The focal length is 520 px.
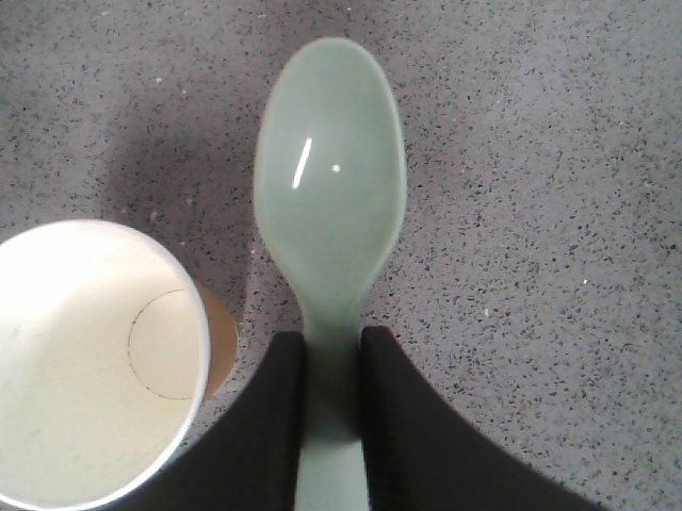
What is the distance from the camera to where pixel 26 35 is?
323 millimetres

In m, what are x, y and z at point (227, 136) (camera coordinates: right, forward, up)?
(-0.059, 0.307, 0.056)

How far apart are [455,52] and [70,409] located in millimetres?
272

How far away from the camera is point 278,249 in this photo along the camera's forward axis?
129mm

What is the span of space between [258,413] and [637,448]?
27.1cm

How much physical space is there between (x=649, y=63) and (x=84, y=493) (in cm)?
35.4

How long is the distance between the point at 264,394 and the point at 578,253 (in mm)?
253

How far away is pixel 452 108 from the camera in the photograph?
0.31 m

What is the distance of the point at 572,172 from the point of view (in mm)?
300

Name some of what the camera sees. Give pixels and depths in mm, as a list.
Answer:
- cup (98, 362): 252 mm

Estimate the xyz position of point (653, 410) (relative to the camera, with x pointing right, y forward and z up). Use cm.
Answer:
(17.0, 27.8, -9.3)

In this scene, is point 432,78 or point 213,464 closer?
point 213,464

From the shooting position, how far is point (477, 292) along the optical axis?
290 mm

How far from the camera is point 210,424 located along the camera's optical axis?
282mm

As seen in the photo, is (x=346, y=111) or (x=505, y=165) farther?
(x=505, y=165)

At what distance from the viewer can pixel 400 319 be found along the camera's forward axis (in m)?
0.29

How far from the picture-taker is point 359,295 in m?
0.12

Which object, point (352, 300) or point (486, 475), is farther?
point (352, 300)
